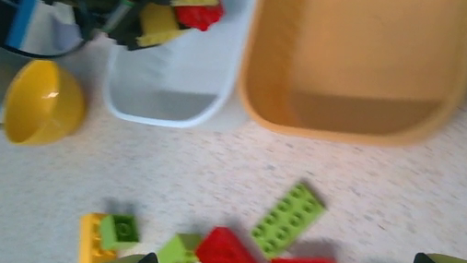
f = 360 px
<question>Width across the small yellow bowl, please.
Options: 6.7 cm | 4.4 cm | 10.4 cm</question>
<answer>10.4 cm</answer>
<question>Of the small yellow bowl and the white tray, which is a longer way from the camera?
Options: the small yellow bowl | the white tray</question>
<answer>the small yellow bowl</answer>
